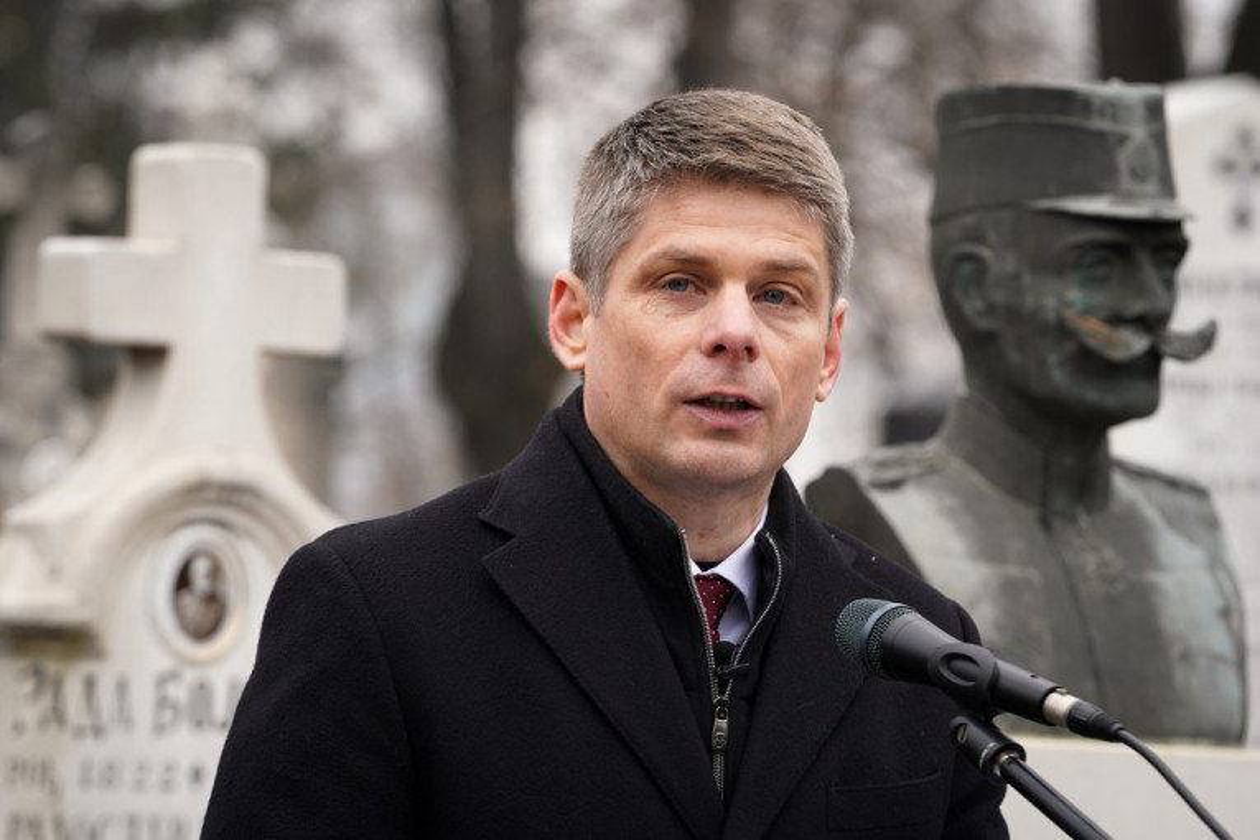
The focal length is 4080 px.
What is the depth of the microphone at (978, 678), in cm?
460.1
